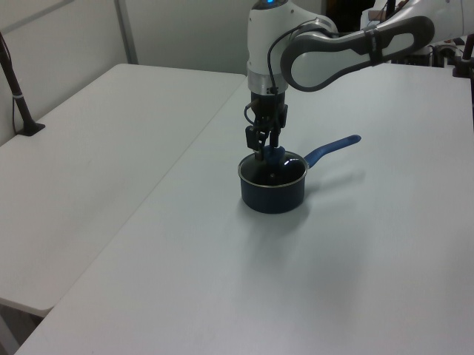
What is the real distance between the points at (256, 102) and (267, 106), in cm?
2.6
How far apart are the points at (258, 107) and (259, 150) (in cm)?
10.9
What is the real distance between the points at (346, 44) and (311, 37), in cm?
6.2
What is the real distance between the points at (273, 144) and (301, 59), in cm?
33.9
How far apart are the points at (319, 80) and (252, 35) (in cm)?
17.0
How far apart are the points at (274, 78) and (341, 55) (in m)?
0.170
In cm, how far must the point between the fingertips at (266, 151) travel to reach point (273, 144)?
3.1
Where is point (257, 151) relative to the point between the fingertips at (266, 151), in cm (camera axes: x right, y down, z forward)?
-2.3, 0.3, -4.6
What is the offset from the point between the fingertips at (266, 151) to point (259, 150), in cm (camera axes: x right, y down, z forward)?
-1.8, -0.1, -4.9
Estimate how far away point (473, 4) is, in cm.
73.6
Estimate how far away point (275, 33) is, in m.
0.848
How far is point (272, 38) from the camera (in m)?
0.852
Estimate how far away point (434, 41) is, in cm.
77.2
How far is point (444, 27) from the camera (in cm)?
75.9
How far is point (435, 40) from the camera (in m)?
0.772
